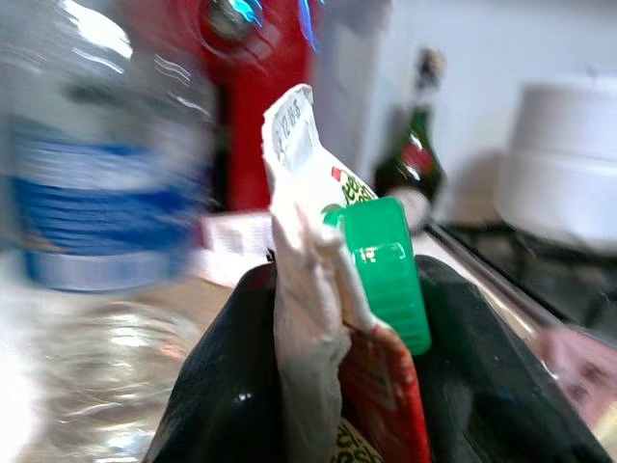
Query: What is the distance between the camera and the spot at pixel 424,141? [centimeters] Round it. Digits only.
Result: 51
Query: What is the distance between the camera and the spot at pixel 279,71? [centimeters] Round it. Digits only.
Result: 34
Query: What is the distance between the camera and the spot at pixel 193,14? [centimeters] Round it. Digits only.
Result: 32
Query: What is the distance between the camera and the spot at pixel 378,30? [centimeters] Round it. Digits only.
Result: 43
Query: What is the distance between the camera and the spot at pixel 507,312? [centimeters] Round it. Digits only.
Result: 37
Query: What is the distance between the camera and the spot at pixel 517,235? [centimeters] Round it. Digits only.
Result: 48
